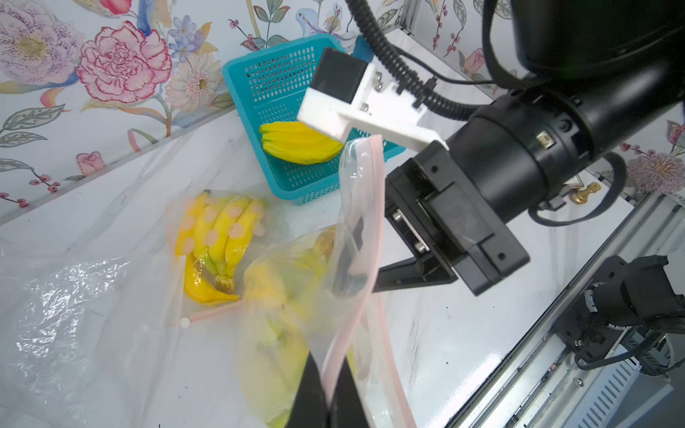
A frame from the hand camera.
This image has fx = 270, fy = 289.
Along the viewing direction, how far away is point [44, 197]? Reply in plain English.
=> Point [44, 197] lies at roughly 517mm from the camera.
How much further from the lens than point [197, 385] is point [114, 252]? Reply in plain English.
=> Measured from the camera, point [114, 252] sits behind point [197, 385] by 69mm.
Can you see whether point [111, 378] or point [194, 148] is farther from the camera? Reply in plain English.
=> Seen from the camera, of point [111, 378] and point [194, 148] the further one is point [194, 148].
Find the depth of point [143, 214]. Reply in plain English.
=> Seen from the camera, point [143, 214] lies at a depth of 500mm.
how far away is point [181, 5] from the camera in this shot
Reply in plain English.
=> From the look of it, point [181, 5] is 449mm from the camera.
